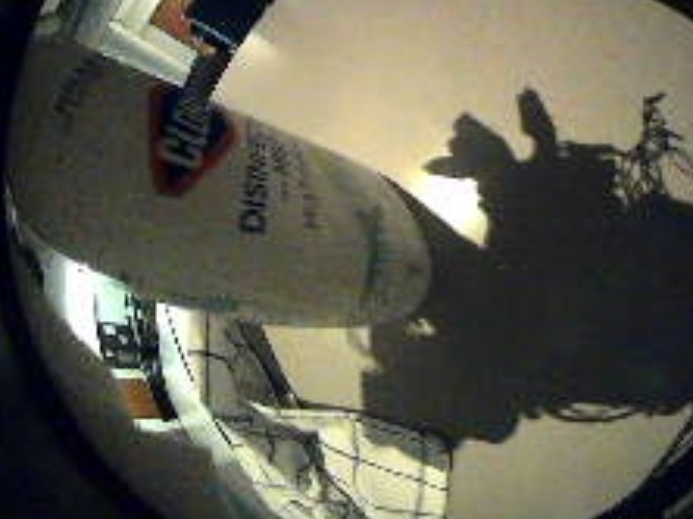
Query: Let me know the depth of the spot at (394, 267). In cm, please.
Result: 10.1 cm
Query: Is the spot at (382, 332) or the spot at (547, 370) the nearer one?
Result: the spot at (547, 370)
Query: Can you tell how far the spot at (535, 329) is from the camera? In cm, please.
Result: 9.4 cm
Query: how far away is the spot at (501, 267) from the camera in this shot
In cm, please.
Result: 10.3 cm
